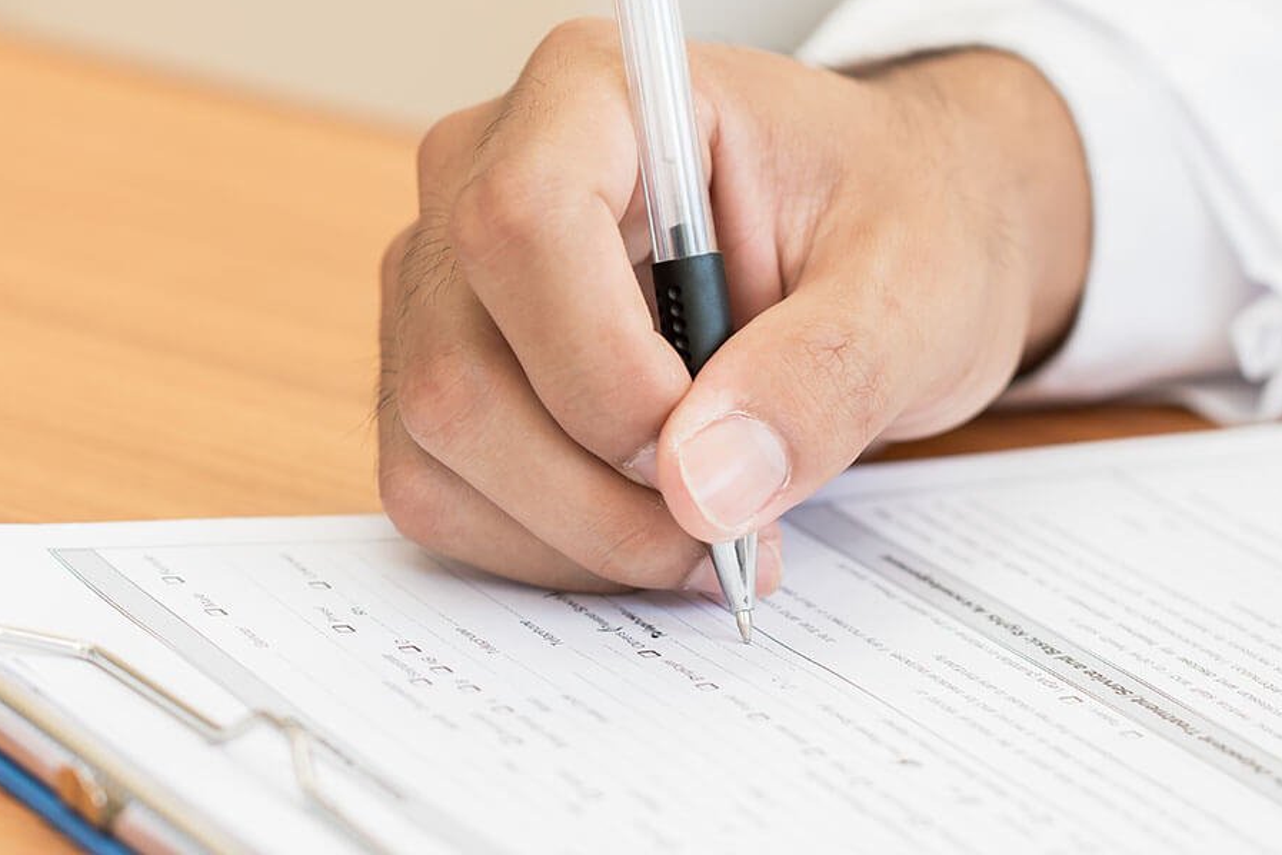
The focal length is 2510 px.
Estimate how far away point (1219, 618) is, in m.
0.420
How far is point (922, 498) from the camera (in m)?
0.472
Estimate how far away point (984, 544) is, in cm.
45.0
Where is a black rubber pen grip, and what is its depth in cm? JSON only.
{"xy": [693, 306], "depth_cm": 40.7}
